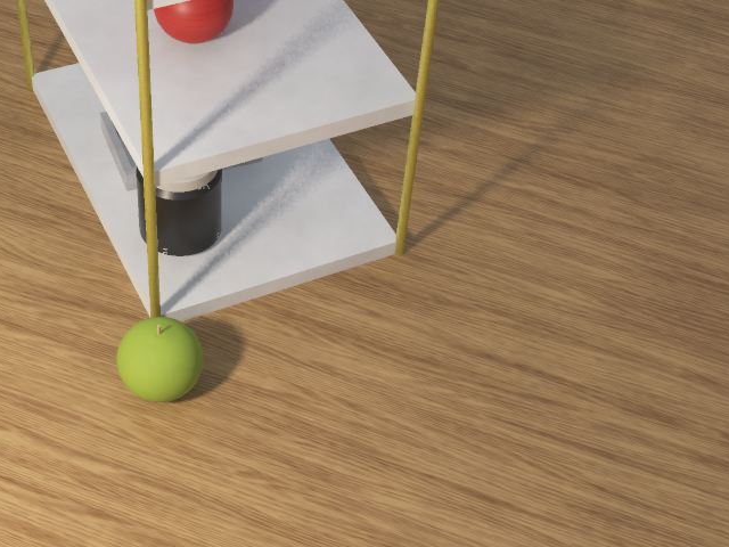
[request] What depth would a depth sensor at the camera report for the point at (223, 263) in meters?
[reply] 1.30 m.
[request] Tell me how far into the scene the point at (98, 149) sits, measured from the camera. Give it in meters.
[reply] 1.39 m.
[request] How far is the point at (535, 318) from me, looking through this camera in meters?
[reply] 1.30 m.
